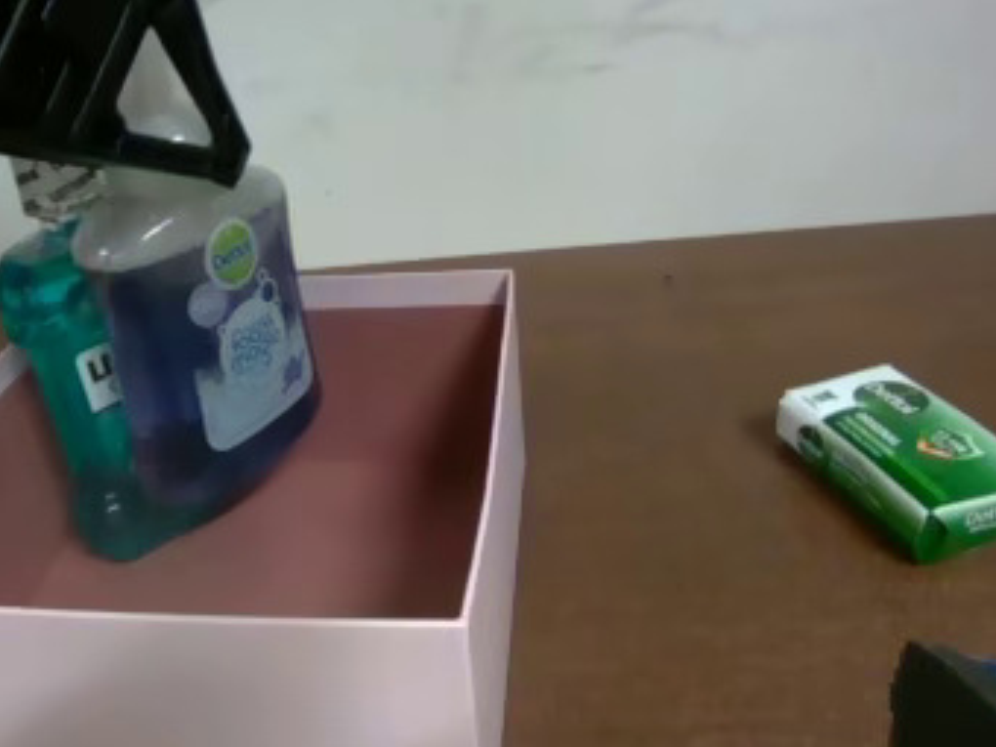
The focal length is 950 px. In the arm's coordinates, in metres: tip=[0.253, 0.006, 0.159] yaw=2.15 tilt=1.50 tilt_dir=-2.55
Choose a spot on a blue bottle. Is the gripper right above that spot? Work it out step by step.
Blue bottle: at (206, 332)
Where the gripper would land: below the picture
Error right in the picture ≈ -0.069 m
Error up in the picture ≈ 0.212 m
Picture right, in the arm's axes = (cos(yaw), sin(yaw)) = (cos(2.15), sin(2.15)) = (-0.547, 0.837)
Picture up, in the arm's axes = (-sin(yaw), cos(yaw)) = (-0.837, -0.547)
Move = error right × picture right + error up × picture up = -0.069 × (-0.547, 0.837) + 0.212 × (-0.837, -0.547) = (-0.140, -0.174) m
Target = tip + move = (0.253, 0.006) + (-0.140, -0.174) = (0.113, -0.168) m
Distance to move = √((-0.140)² + (-0.174)²) = 0.223 m
Lined up (within 0.02 m)? 0.223 ≥ 0.02, so no
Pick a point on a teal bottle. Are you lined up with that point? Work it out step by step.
Teal bottle: at (60, 405)
Where the gripper would land: below the picture
Error right in the picture ≈ -0.138 m
Error up in the picture ≈ 0.238 m
Picture right, in the arm's axes = (cos(yaw), sin(yaw)) = (cos(2.15), sin(2.15)) = (-0.547, 0.837)
Picture up, in the arm's axes = (-sin(yaw), cos(yaw)) = (-0.837, -0.547)
Move = error right × picture right + error up × picture up = -0.138 × (-0.547, 0.837) + 0.238 × (-0.837, -0.547) = (-0.124, -0.246) m
Target = tip + move = (0.253, 0.006) + (-0.124, -0.246) = (0.129, -0.240) m
Distance to move = √((-0.124)² + (-0.246)²) = 0.275 m
Lined up (within 0.02 m)? 0.275 ≥ 0.02, so no
